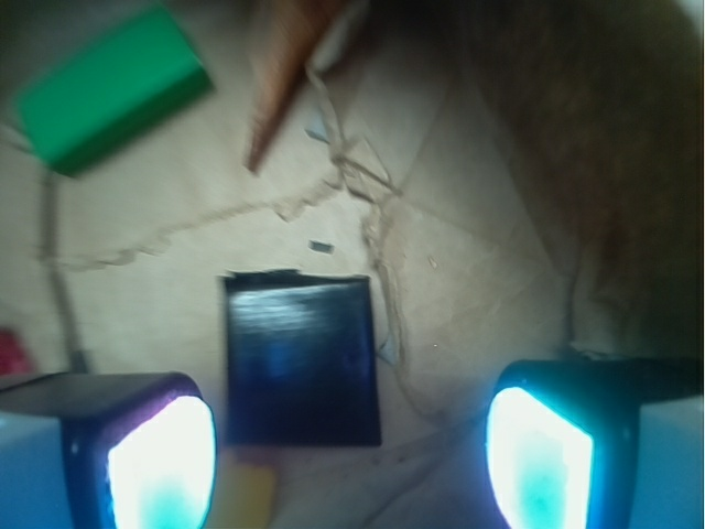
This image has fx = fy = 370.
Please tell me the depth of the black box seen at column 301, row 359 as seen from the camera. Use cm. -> 9.6cm
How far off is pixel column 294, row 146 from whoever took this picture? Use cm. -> 12.7cm
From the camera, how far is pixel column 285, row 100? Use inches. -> 5.0in
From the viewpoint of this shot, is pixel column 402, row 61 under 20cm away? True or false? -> true
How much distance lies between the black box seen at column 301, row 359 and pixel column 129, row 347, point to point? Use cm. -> 6.5cm
